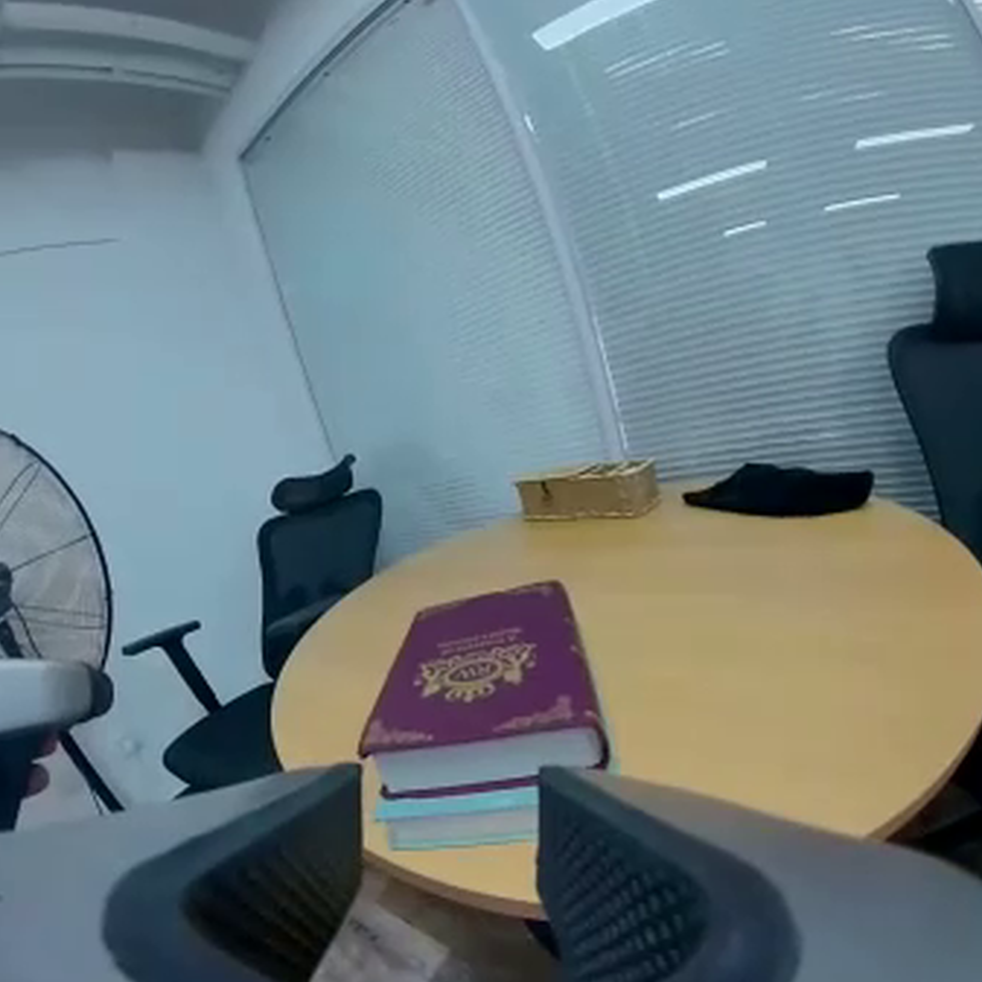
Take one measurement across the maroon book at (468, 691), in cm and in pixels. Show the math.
Real size ≈ 15.8 cm
Opposite edges: (373, 708), (588, 671)
Size in the image = √((588 - 373)² + (708 - 671)²) = 218 px
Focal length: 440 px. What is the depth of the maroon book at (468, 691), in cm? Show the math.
Distance from the camera = focal length · real size / size in the image = 440 · 15.8 / 218 = 31.9 cm
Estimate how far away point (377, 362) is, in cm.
133.5
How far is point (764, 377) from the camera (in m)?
0.77
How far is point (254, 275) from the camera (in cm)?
143.0
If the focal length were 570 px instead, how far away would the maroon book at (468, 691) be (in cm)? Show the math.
Distance from the camera = focal length · real size / size in the image = 570 · 15.8 / 218 = 41.3 cm
